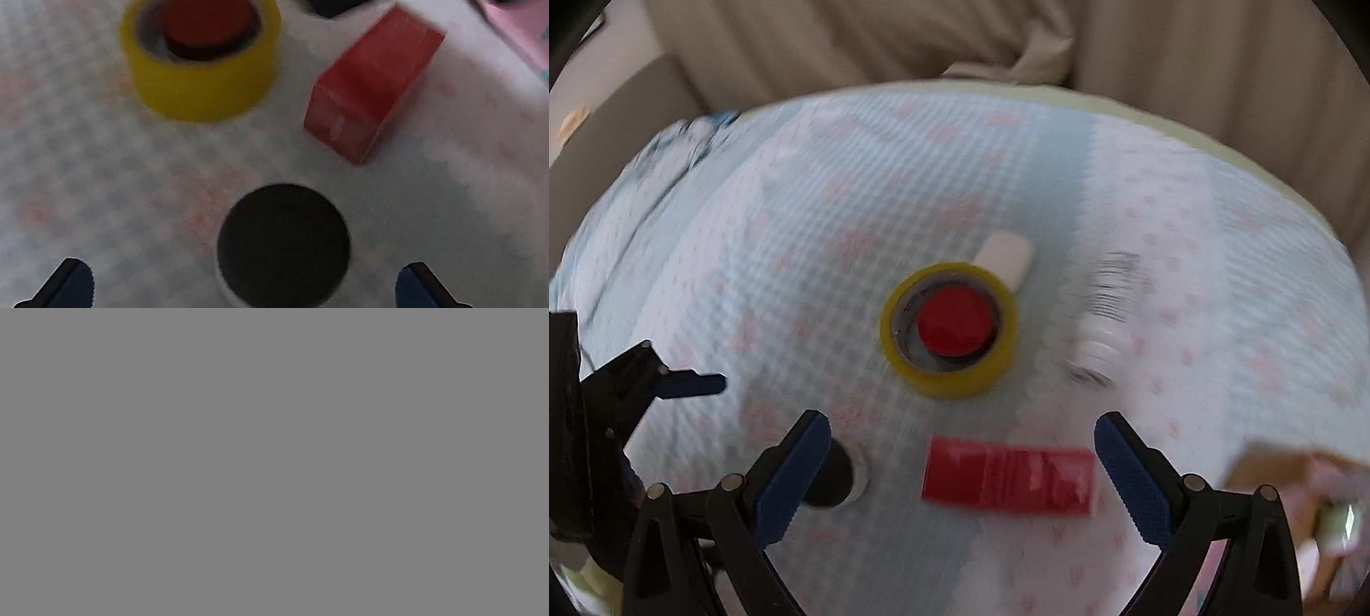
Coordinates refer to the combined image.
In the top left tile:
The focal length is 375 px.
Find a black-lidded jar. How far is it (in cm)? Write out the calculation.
Position in the image: (282, 258)
Endpoints: (215, 251), (351, 251)
Size in the image = 351 − 215 = 136 px
Physical size ≈ 5.3 cm
Distance = focal length × physical size / size in the image = 375 × 5.3 / 136 = 14.6 cm
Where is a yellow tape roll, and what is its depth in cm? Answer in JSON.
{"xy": [202, 45], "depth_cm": 19.8}
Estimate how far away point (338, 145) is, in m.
0.20
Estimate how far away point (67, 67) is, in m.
0.23
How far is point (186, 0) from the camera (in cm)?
21.3
